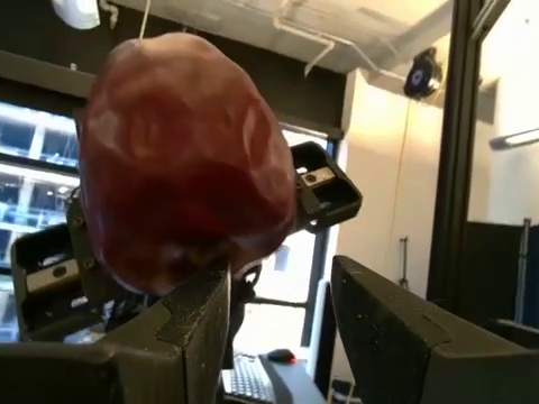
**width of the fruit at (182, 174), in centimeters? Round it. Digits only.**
6

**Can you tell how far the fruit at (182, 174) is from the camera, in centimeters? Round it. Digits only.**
9

